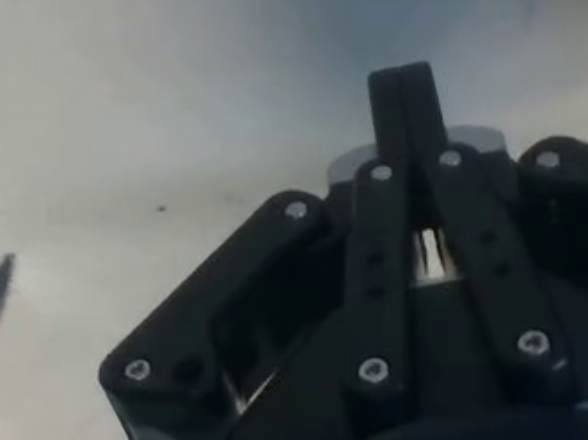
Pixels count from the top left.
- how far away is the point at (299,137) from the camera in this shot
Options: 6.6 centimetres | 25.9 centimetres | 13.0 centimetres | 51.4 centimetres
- 51.4 centimetres
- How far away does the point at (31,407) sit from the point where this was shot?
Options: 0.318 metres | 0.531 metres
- 0.531 metres
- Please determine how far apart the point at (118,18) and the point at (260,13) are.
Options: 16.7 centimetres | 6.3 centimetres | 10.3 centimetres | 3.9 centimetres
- 6.3 centimetres
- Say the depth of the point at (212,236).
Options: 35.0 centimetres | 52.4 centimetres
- 52.4 centimetres
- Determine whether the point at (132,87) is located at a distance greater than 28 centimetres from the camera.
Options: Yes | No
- Yes
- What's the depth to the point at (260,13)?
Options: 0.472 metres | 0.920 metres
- 0.472 metres
